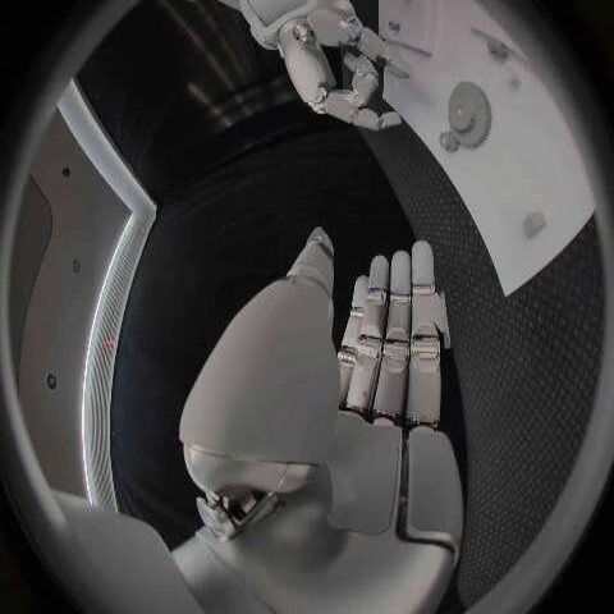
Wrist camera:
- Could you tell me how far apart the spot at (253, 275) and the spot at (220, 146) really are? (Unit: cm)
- Roughly 110.8 centimetres.
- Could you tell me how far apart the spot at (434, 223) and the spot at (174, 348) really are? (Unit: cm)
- Roughly 110.1 centimetres.
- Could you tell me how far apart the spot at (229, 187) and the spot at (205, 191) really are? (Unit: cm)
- Roughly 29.7 centimetres.
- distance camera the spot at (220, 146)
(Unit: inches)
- It's 43.3 inches away.
